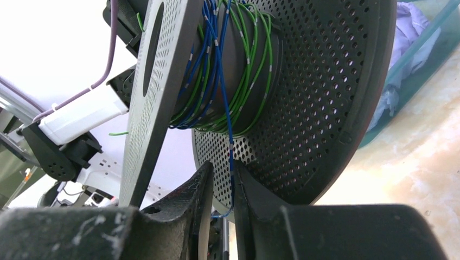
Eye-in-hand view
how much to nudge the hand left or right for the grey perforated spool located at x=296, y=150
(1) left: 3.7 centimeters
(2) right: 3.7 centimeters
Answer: (2)
